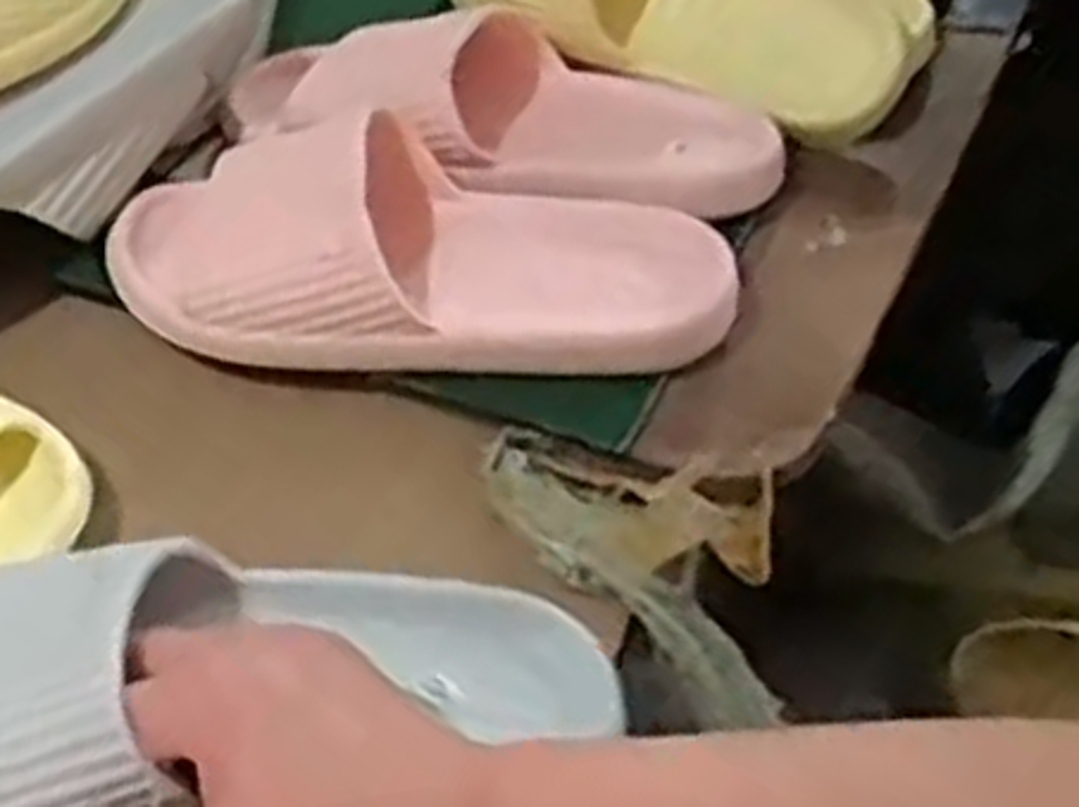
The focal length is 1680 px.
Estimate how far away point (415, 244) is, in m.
0.673
